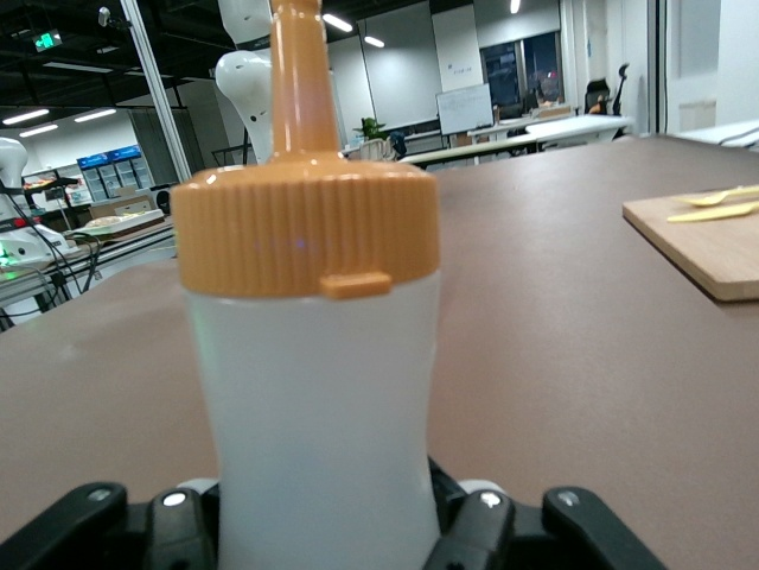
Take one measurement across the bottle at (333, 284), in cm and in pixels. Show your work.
Physical size ≈ 5.2 cm
Edges: (185, 289), (438, 281)
Size in the image = √((438 − 185)² + (289 − 281)²) = 253 px
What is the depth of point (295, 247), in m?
0.082
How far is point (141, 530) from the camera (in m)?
0.100
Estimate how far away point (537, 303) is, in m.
0.414
